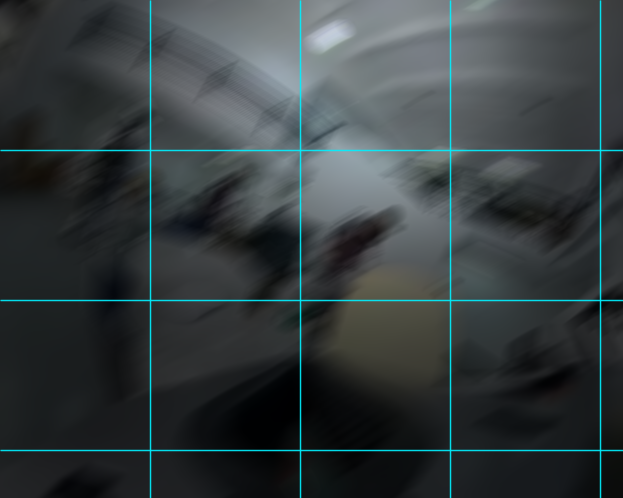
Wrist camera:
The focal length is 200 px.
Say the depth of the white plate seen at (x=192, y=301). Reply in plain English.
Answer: About 0.6 metres.
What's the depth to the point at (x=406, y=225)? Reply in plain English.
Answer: 3.1 metres or so.
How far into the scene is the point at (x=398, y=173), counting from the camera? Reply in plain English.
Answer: Roughly 3.4 metres.
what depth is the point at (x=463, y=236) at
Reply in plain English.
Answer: That's 4.0 metres.
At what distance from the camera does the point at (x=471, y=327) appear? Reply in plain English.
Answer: The point at (x=471, y=327) sits about 4.4 metres away.
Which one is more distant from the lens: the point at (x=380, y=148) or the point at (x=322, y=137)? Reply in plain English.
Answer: The point at (x=380, y=148).
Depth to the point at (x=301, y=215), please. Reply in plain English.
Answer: Roughly 4.7 metres from the viewpoint.
